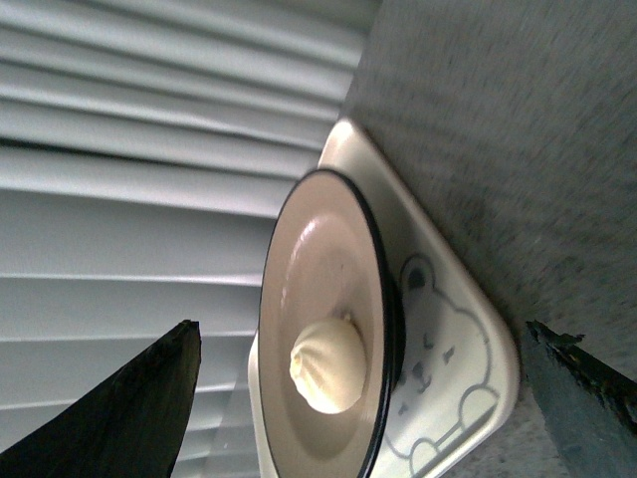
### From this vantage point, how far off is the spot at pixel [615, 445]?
2.8 inches.

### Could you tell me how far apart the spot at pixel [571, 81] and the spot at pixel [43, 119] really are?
14.2 inches.

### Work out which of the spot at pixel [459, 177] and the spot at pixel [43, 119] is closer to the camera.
The spot at pixel [459, 177].

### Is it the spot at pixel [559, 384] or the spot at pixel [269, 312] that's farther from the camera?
The spot at pixel [269, 312].

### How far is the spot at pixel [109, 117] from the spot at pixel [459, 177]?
11.2 inches.

